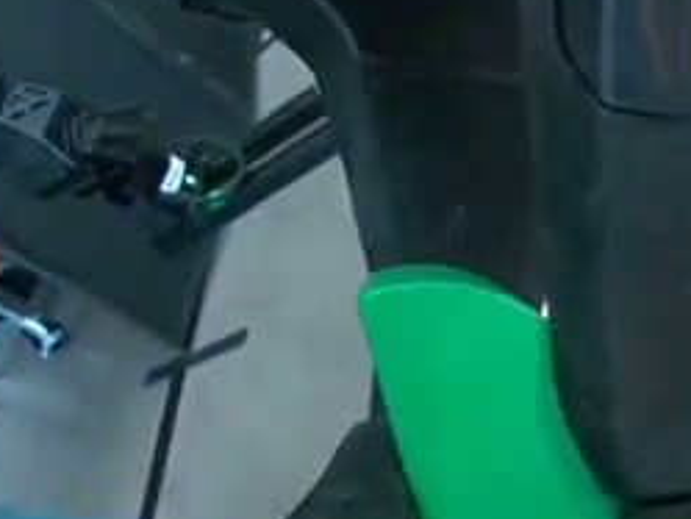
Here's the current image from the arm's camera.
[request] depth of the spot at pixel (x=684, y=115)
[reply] 0.08 m
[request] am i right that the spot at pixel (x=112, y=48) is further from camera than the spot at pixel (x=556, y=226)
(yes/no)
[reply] Yes
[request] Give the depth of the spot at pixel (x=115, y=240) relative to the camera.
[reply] 2.44 m
